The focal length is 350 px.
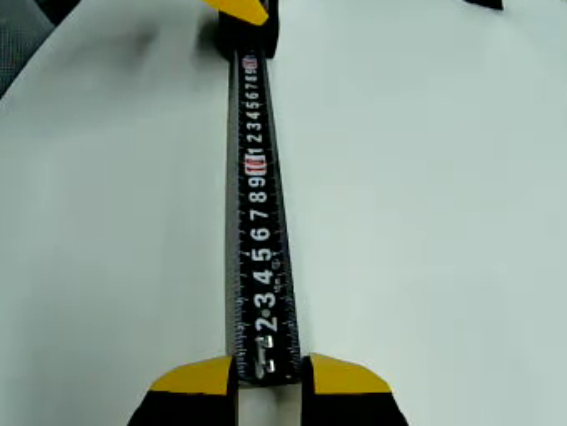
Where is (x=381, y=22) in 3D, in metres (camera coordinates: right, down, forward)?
(0.100, -0.189, 0.309)

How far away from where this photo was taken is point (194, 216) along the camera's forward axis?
17.3cm

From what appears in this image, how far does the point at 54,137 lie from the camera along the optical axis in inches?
7.94

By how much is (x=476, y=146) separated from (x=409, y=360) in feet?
0.50

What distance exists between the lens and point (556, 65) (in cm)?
30.4

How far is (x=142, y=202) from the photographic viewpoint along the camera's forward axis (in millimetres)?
175

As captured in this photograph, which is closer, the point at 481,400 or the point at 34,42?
the point at 481,400

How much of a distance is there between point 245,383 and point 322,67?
0.22 m

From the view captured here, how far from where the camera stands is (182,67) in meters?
0.25

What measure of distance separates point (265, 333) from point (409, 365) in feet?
0.21

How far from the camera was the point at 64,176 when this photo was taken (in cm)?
18.3

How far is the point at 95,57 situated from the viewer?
0.857ft

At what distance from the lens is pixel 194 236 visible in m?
0.17

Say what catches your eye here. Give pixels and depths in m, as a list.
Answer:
- blade [260,226]: 0.149 m

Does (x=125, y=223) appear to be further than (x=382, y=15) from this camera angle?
No

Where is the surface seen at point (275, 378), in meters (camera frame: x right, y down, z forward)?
(-0.002, 0.056, 0.110)

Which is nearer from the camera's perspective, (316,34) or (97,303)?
(97,303)

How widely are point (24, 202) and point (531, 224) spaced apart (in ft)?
1.00
